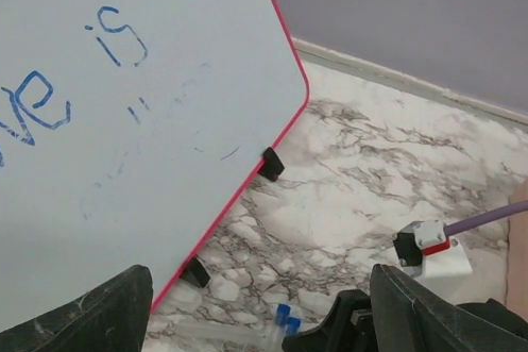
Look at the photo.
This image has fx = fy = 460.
For the whiteboard near x=70, y=91 to end up at the blue cap near x=283, y=309, does it shift right or left?
Answer: right
If the robot picked up the whiteboard near x=70, y=91, which way would it have to carry it in the image to reach the blue cap near x=283, y=309, down or up?
Answer: down
If we drive the gripper forward 310 millimeters, do the fingertips go past the point where they'd be even with the whiteboard near x=70, y=91? True or false?
Answer: True.
